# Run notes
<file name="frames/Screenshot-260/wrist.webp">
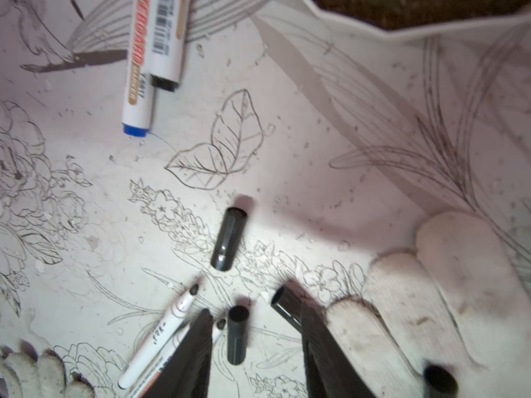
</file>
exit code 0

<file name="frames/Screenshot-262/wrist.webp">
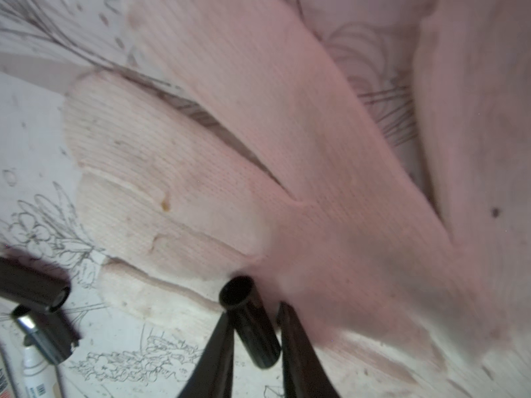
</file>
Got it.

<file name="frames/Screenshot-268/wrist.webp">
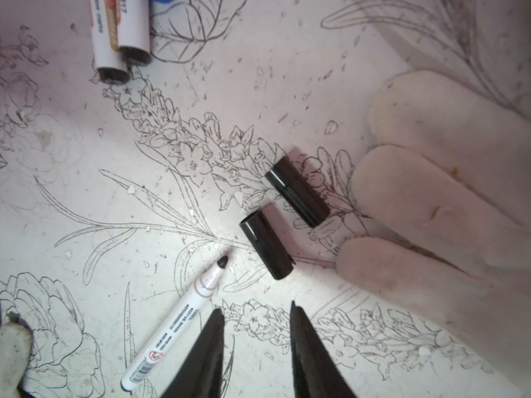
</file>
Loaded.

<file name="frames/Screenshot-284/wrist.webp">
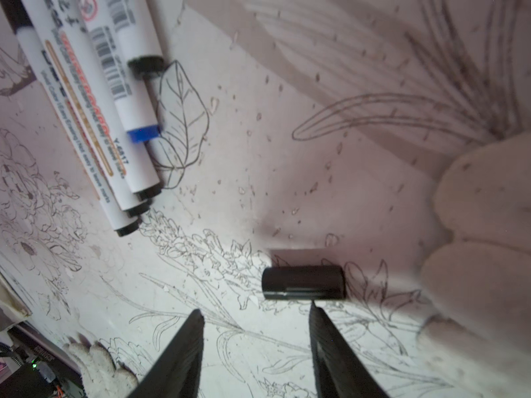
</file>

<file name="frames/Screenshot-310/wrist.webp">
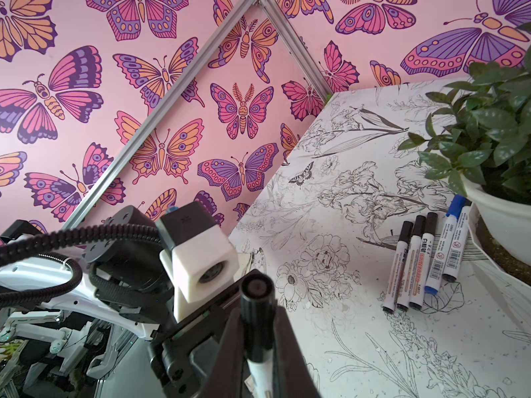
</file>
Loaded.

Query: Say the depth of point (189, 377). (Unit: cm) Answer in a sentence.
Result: I'd estimate 15.6 cm.
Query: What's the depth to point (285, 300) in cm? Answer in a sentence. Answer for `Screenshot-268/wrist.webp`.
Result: It's about 13.2 cm away.
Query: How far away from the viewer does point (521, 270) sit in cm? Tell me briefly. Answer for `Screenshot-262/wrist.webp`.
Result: Estimated at 7.9 cm.
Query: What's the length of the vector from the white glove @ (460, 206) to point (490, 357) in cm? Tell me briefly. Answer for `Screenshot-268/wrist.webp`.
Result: approx 6.7 cm
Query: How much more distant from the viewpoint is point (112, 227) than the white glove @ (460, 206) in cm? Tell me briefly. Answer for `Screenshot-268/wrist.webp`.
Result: 4.5 cm behind.
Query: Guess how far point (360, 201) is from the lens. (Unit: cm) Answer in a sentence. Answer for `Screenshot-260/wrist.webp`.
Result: Point (360, 201) sits about 11.6 cm away.
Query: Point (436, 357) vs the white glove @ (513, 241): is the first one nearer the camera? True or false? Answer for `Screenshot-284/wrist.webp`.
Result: false
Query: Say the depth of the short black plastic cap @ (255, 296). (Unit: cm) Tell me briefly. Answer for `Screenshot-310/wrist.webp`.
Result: 8.0 cm.
